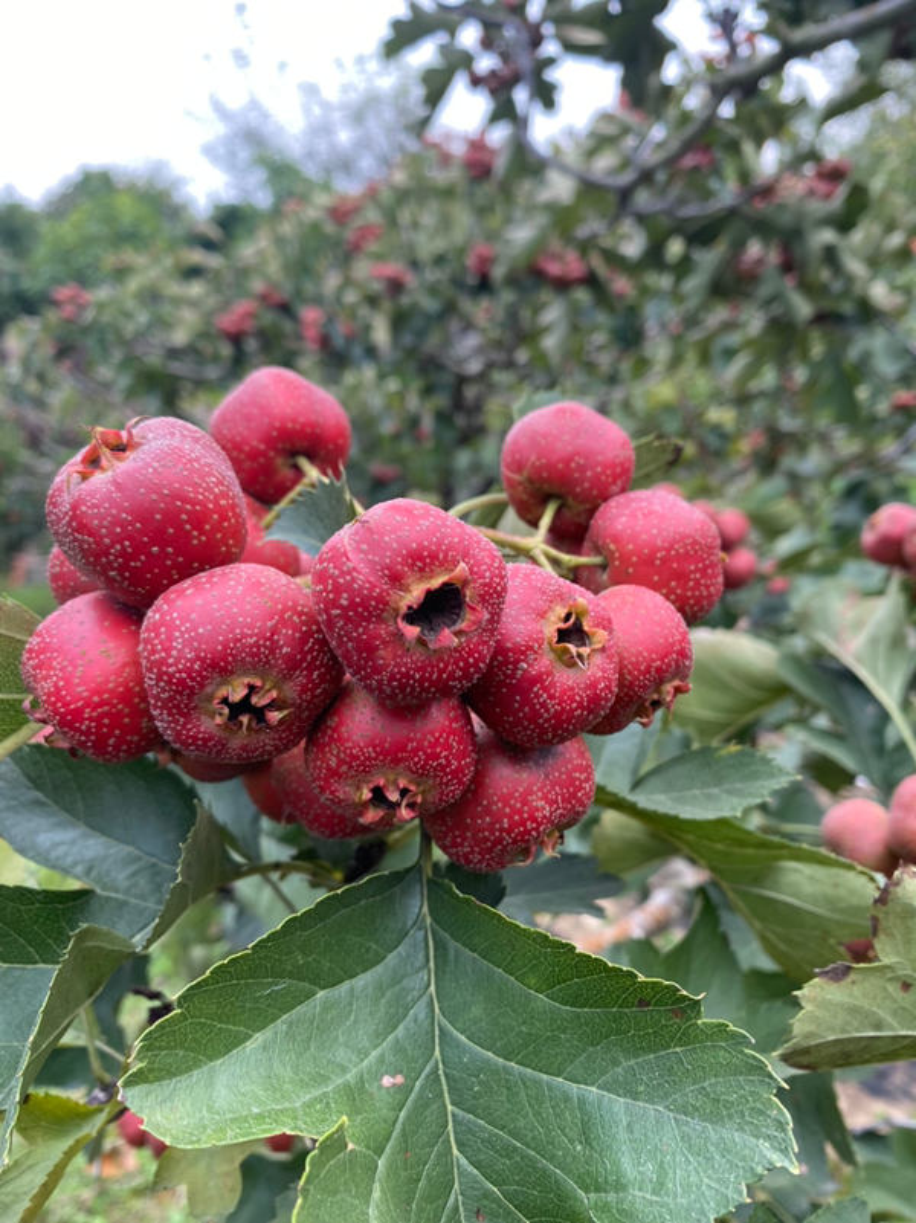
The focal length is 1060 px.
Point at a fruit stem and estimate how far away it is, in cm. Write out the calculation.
Location: (538, 550)
Opposite edges: (475, 530), (605, 564)
Apparent span = sqrt((605 - 475)^2 + (564 - 530)^2) = 134 px
Physical span ≈ 2.0 cm
Depth = focal length * physical span / apparent span = 1060 * 2.0 / 134 = 15.8 cm
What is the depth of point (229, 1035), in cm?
13.5
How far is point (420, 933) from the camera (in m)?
0.152
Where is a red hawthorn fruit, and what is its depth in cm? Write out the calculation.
Location: (409, 600)
Opposite edges: (377, 506), (443, 695)
Apparent span = sqrt((443 - 377)^2 + (695 - 506)^2) = 200 px
Physical span ≈ 2.5 cm
Depth = focal length * physical span / apparent span = 1060 * 2.5 / 200 = 13.2 cm
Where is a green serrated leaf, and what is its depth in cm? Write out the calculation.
Location: (463, 1069)
Opposite edges: (151, 1028), (788, 1129)
Apparent span = sqrt((788 - 151)^2 + (1129 - 1028)^2) = 645 px
Physical span ≈ 8.2 cm
Depth = focal length * physical span / apparent span = 1060 * 8.2 / 645 = 13.5 cm
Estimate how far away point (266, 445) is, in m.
0.177
